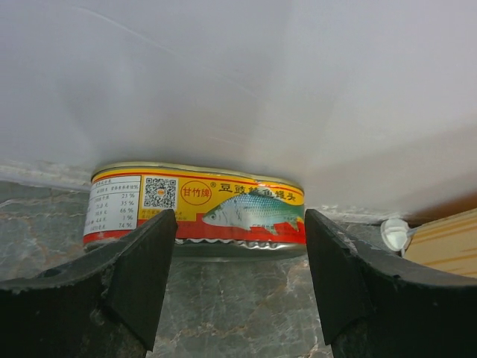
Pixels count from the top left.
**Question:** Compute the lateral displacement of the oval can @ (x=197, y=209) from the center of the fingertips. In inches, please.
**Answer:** left 0.9

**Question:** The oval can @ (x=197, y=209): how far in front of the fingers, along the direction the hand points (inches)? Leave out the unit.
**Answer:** 0.4

